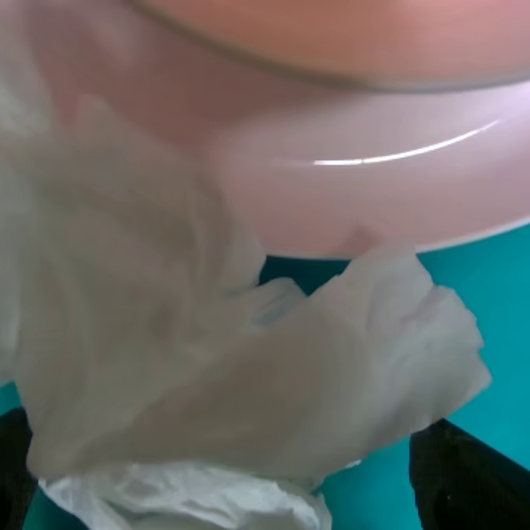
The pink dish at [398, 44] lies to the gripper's right.
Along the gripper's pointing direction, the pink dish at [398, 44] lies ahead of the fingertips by 3 centimeters.
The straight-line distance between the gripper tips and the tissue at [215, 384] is 2 centimeters.
